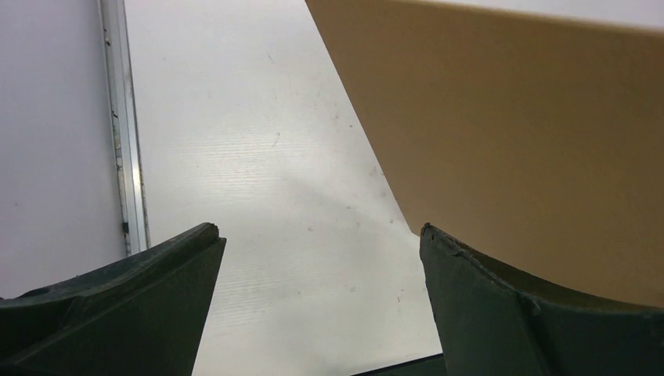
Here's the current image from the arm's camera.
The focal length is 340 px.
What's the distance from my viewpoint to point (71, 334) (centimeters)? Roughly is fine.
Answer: It's 6 centimeters away.
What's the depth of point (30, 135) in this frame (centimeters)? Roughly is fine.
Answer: About 29 centimeters.
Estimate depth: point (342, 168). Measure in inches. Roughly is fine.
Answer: It's about 21 inches away.
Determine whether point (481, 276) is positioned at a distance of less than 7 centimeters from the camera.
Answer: no
